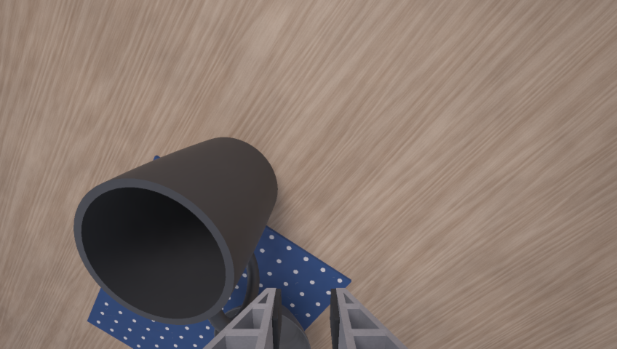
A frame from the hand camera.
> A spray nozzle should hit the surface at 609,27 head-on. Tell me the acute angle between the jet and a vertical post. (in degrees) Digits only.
0
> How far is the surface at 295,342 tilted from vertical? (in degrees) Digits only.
40
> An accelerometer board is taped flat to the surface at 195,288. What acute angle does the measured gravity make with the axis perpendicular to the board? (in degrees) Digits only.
88
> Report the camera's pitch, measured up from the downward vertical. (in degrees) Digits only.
24
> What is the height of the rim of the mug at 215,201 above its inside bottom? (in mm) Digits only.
100
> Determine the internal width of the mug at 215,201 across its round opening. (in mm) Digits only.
84
